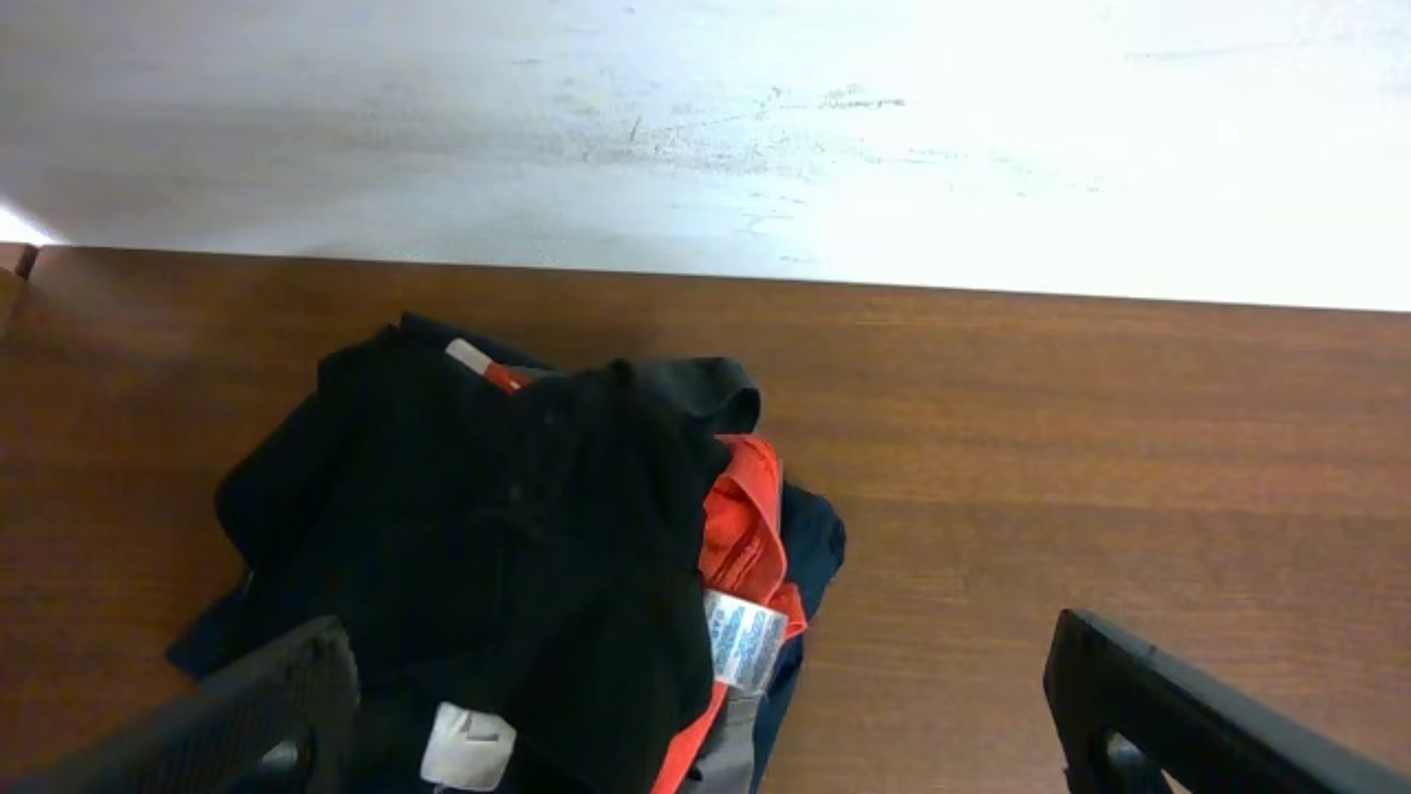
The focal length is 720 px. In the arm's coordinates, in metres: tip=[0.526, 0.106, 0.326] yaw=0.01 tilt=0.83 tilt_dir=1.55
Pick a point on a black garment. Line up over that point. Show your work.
Black garment: pixel (457, 514)
Spot straight below the gripper: (684, 669)
Offset right in the picture ≈ -0.092 m
Offset up in the picture ≈ 0.056 m
Picture right, in the arm's axes = (cos(yaw), sin(yaw)) = (cos(0.01), sin(0.01)) = (1.000, 0.010)
Picture up, in the arm's axes = (-sin(yaw), cos(yaw)) = (-0.010, 1.000)
Move = offset right × picture right + offset up × picture up = -0.092 × (1.000, 0.010) + 0.056 × (-0.010, 1.000) = (-0.093, 0.055) m
New position = tip + move = (0.526, 0.106) + (-0.093, 0.055) = (0.433, 0.161) m
Length of the move = √((-0.093)² + 0.055²) = 0.108 m
Already lined up (within 0.02 m)? 0.108 ≥ 0.02, so no
